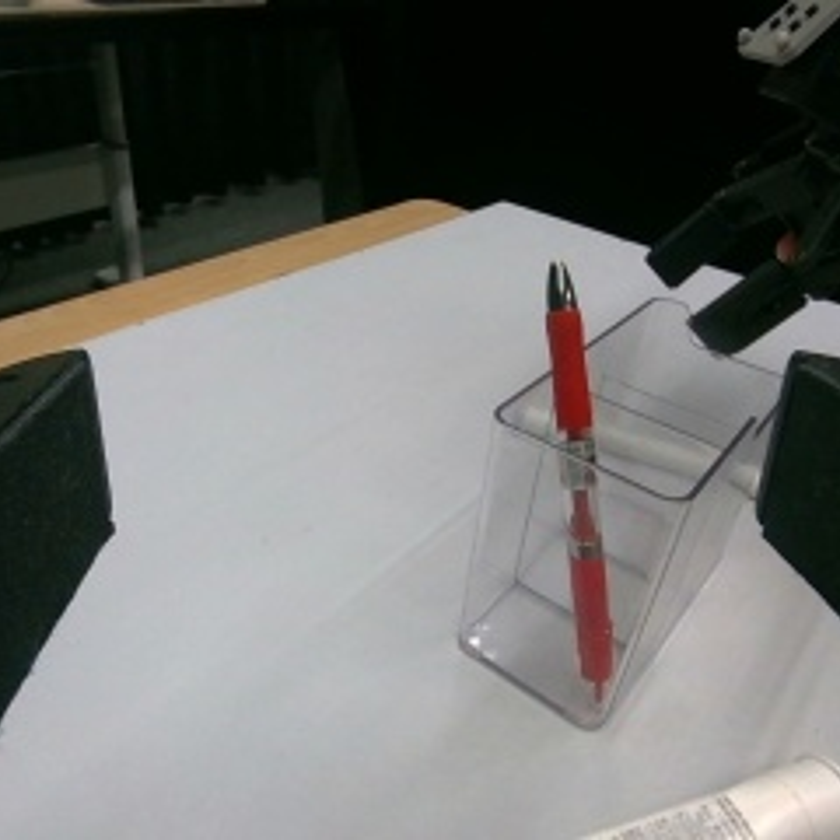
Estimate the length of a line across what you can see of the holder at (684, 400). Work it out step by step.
Actual size ≈ 15.1 cm
Edges: (491, 664), (698, 348)
Size in the image = sqrt((698 - 491)^2 + (664 - 348)^2) = 378 px
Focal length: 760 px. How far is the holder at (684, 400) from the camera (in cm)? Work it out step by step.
Depth = focal length * actual size / size in the image = 760 * 15.1 / 378 = 30.4 cm
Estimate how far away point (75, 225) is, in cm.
230.1
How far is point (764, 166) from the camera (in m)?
0.36
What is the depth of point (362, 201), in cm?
164.2
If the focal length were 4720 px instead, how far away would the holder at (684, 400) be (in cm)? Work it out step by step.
Depth = focal length * actual size / size in the image = 4720 * 15.1 / 378 = 188.6 cm
